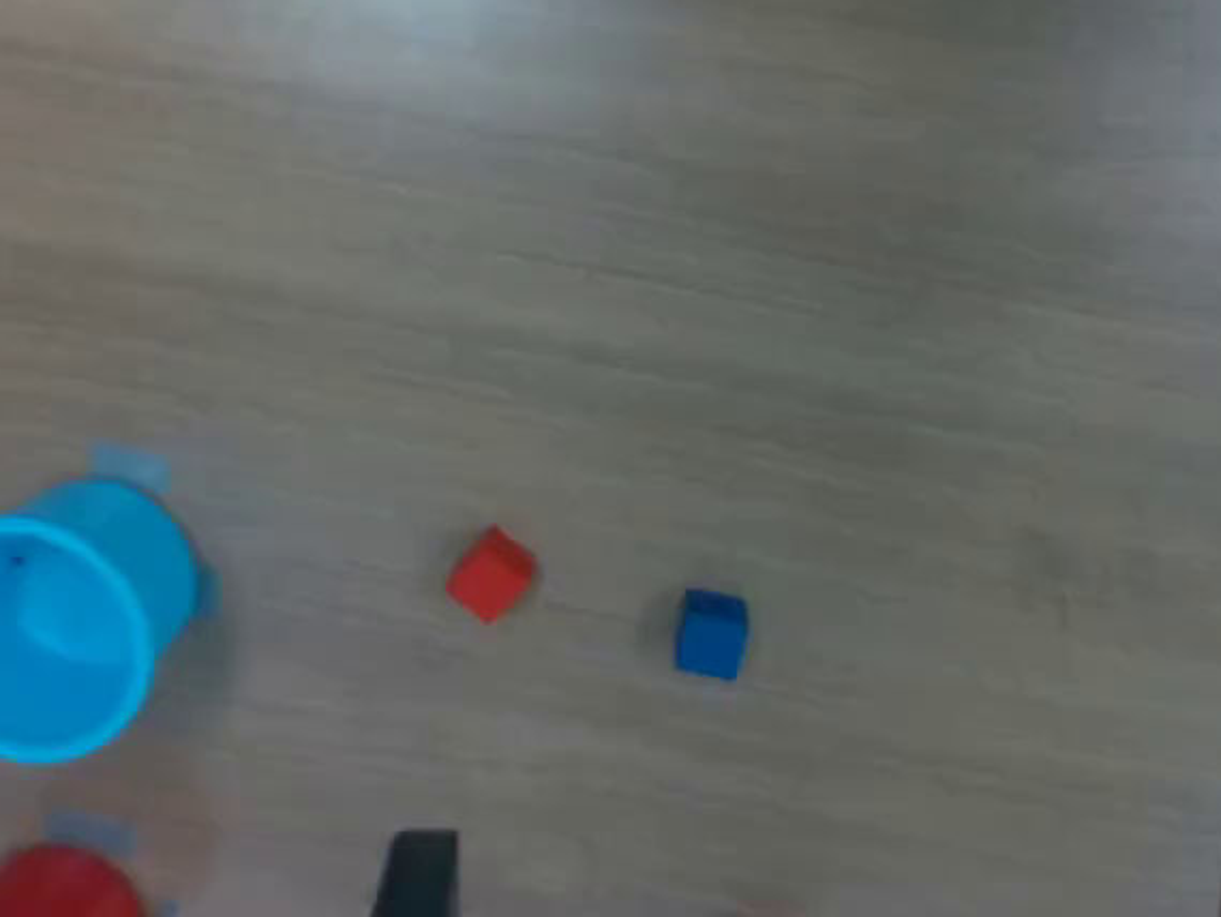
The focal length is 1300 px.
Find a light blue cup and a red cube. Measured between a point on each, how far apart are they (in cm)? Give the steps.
Light blue cup: pixel (35, 615), depth ≈ 56.6 cm
Red cube: pixel (491, 575), depth ≈ 52.3 cm
Gap in the image plane ≈ 19.9 cm
Depth gap = 56.6 - 52.3 = 4.3 cm
Distance = √(gap in the image plane² + depth gap²) = √(19.9² + 4.3²) = 20.4 cm
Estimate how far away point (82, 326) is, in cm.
53.7
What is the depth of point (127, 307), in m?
0.534
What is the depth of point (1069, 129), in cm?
48.8
